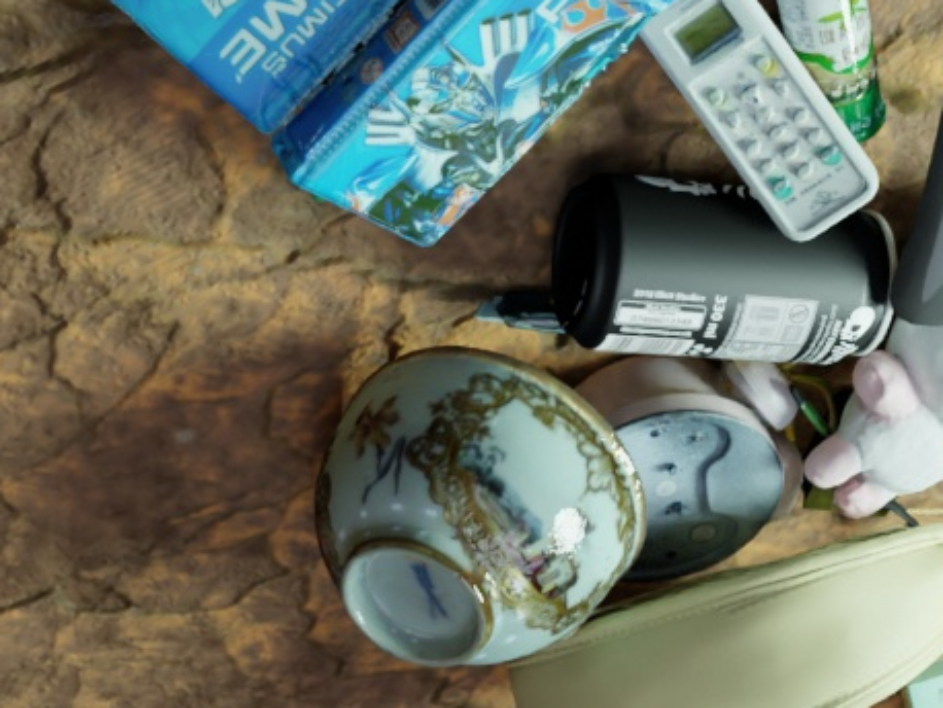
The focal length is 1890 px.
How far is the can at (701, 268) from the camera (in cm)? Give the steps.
Endpoints: (551, 257), (890, 286)
Real size ≈ 15.7 cm
Size in the image = √((890 − 551)² + (286 − 257)²) = 340 px
Depth = focal length × real size ÷ size in the image = 1890 × 15.7 ÷ 340 = 87.3 cm
